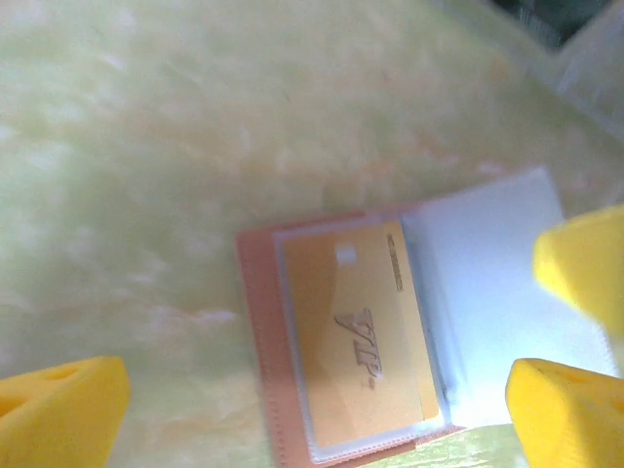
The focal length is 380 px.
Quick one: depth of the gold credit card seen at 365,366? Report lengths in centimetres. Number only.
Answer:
16.1
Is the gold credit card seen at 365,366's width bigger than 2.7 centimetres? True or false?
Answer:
true
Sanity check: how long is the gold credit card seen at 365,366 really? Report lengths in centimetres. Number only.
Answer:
8.6
